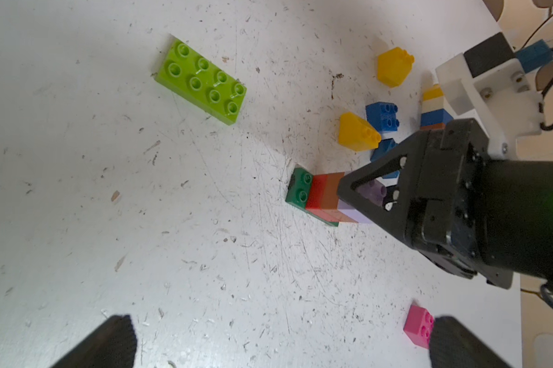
Shift the hand to face the lime oblong brick near (187, 74): how much over and up or down?
=> left by 6.7 centimeters, up by 4.1 centimeters
Is the gripper going to be short of the yellow brick near (359, 137) even after moving 40 centimeters in the direction it points?
=> no
How far do the fingertips need to slide left or right to match up with the yellow brick near (359, 137)?
=> right by 7.8 centimeters
